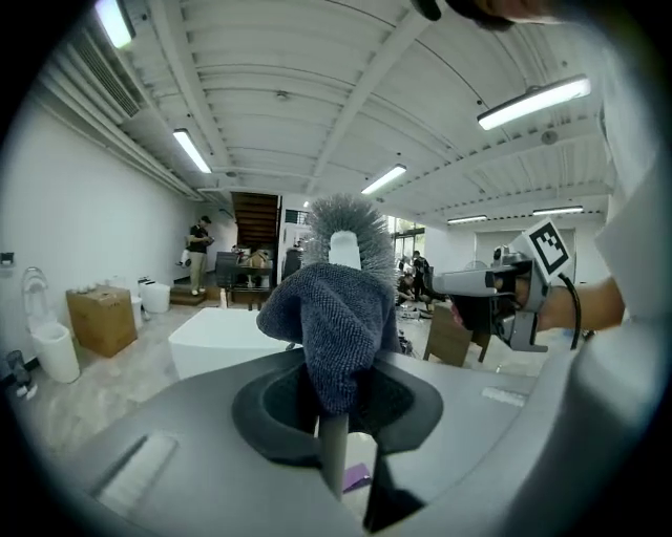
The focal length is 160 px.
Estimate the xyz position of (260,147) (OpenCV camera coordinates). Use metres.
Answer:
(-1.192, -1.913, 2.013)

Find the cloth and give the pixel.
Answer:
(337, 316)

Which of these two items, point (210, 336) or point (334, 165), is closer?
point (210, 336)

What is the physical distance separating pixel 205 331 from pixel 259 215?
12.615 ft

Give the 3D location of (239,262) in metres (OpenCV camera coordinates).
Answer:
(-2.214, -0.114, 3.319)

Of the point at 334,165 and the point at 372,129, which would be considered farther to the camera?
the point at 334,165

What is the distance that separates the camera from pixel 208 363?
69.0 centimetres

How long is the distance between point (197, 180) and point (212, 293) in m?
2.459

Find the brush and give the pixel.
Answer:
(343, 226)

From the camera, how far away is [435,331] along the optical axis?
59.26 inches

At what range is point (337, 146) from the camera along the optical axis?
212.6 centimetres

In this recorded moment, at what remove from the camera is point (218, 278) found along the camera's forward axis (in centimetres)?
295.6

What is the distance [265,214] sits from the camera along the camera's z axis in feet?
13.318

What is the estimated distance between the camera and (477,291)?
135 mm

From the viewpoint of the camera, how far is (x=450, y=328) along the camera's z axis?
1341mm

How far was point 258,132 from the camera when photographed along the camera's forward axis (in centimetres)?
168.4

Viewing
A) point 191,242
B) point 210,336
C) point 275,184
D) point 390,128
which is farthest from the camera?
point 275,184

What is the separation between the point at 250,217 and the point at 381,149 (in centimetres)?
367.6

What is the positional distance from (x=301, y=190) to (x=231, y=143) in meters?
1.882
